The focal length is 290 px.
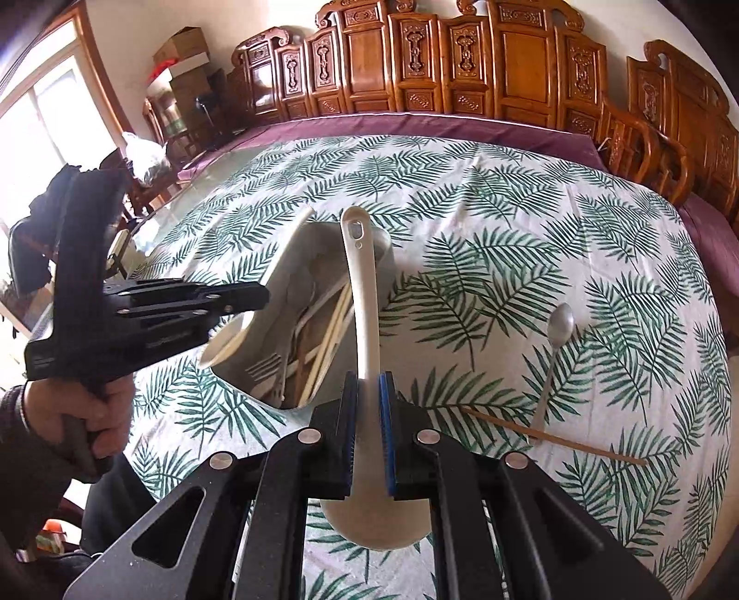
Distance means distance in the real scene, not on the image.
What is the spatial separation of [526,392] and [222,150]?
1702 mm

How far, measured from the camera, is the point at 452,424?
0.717 feet

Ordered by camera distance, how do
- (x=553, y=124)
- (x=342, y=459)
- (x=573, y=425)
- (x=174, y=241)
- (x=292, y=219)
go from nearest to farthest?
1. (x=342, y=459)
2. (x=573, y=425)
3. (x=292, y=219)
4. (x=174, y=241)
5. (x=553, y=124)

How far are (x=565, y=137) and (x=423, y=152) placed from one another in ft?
2.374

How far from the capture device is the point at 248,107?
1.369 m

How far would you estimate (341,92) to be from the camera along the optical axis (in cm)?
109.5

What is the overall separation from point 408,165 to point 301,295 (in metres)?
0.331

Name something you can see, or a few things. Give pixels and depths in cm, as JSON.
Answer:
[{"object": "small spoon", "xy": [557, 341], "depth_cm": 23.6}, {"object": "thin brown stick", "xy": [554, 438], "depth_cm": 18.7}]

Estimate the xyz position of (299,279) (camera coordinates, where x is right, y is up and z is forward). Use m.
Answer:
(-0.082, 0.039, 0.336)

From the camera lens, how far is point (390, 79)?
37.66 inches

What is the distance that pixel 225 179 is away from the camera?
0.652 meters

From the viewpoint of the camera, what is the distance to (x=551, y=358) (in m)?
0.229

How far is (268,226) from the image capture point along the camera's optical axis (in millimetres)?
443

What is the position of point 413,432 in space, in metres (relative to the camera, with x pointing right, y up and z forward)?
(0.015, -0.038, 0.084)

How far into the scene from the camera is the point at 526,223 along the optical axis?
1.109ft

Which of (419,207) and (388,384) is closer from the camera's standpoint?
(388,384)

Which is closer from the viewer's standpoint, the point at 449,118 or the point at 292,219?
the point at 292,219

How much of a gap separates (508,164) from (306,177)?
399 millimetres
